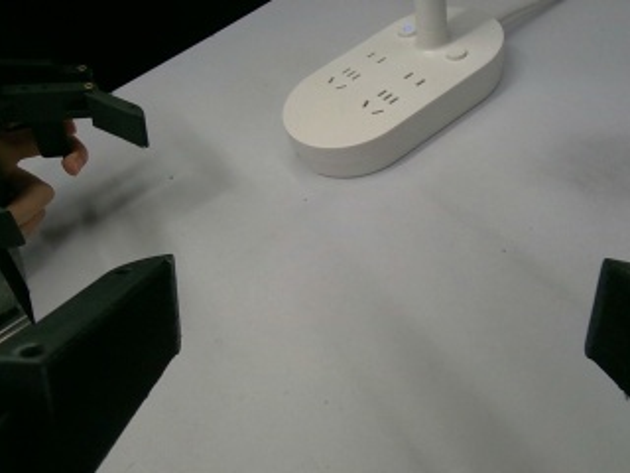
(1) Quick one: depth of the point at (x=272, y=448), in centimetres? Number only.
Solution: 21.1
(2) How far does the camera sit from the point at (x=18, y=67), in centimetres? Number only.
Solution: 27.0
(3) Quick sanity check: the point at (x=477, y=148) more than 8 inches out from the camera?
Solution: Yes
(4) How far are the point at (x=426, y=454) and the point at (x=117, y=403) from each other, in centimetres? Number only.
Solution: 15.8
